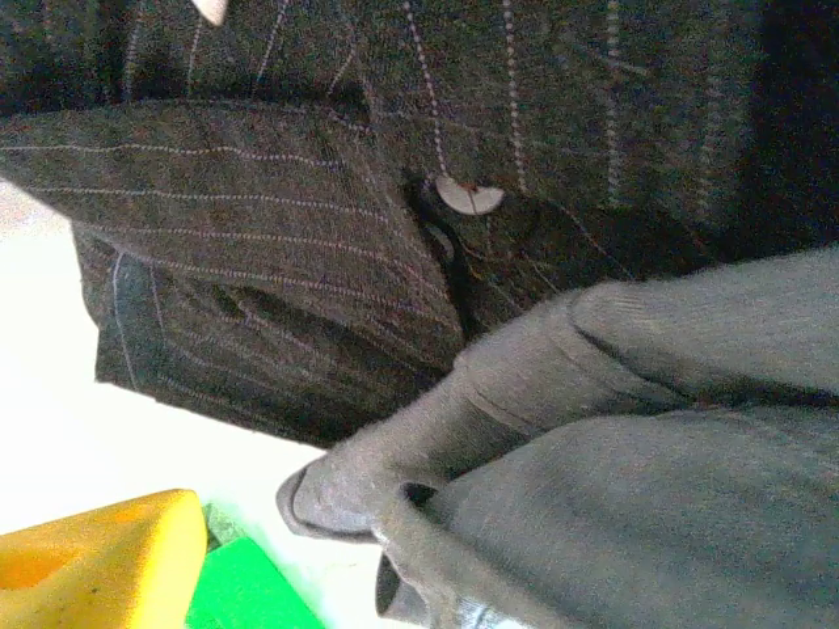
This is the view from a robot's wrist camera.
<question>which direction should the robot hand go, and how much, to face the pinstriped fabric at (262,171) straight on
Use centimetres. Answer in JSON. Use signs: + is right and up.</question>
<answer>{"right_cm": -3.2, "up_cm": 5.6}</answer>
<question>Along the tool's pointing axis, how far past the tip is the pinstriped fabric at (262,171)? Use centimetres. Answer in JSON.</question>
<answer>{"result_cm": 3.4}</answer>
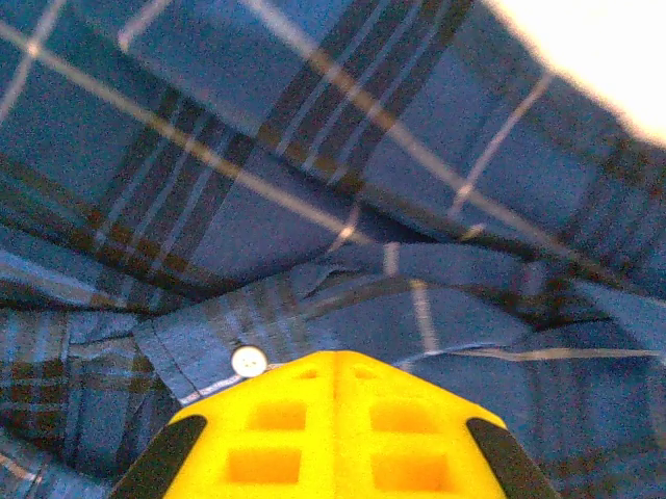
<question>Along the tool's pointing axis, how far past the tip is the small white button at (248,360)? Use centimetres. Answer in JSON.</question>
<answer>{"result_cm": 4.0}</answer>
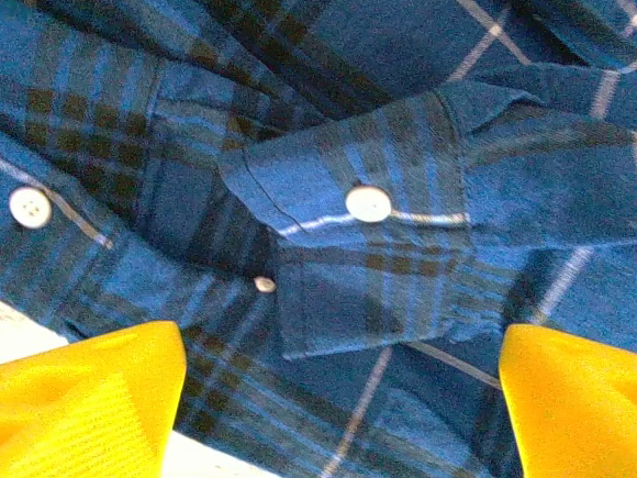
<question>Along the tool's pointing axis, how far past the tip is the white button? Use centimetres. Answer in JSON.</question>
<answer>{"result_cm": 3.4}</answer>
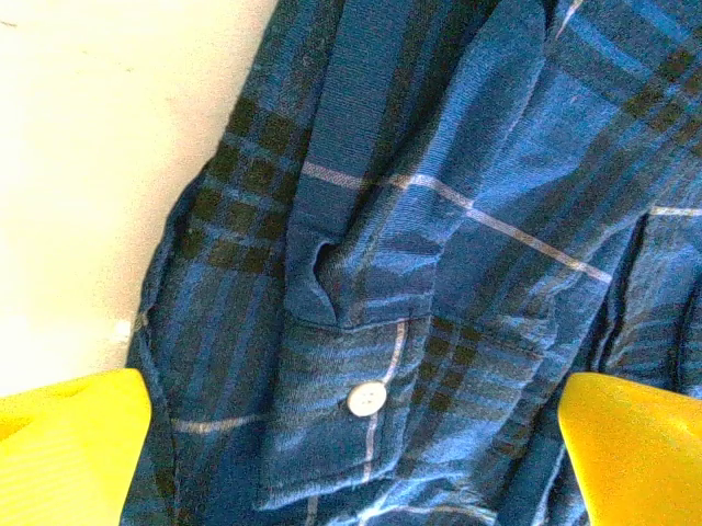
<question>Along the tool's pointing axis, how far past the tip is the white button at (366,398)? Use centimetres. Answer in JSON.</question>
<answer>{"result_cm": 2.4}</answer>
